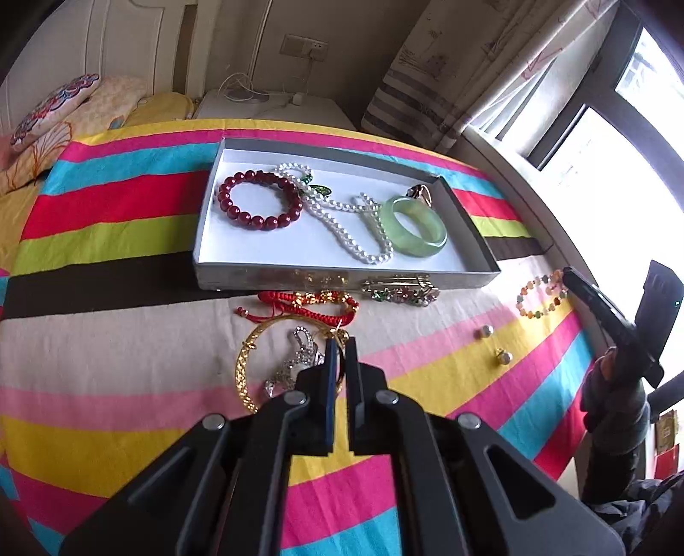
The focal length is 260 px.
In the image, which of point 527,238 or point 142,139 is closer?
point 142,139

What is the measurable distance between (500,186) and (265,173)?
553 mm

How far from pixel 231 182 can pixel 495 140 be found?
0.790 metres

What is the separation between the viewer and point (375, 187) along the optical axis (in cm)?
30.6

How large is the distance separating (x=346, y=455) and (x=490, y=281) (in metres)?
0.234

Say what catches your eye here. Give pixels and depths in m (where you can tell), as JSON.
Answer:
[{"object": "gold bangle", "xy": [241, 367]}, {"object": "red cord bracelet", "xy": [308, 306]}, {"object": "tray", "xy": [342, 280], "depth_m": 0.192}]

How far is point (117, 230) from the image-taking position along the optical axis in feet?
0.538

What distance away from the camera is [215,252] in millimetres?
183

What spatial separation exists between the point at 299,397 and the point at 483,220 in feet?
1.365

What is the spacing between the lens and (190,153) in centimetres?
24.4

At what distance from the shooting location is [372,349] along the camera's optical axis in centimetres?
18.8

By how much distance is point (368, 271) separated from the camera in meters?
0.189

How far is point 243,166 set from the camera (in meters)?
0.246

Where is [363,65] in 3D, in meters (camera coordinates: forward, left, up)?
(0.786, -0.090, 0.867)

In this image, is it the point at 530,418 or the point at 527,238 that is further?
the point at 527,238

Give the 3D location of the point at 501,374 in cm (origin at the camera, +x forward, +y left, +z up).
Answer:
(21.4, -15.9, -9.2)

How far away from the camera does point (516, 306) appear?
0.268 metres

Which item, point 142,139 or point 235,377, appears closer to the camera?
point 235,377
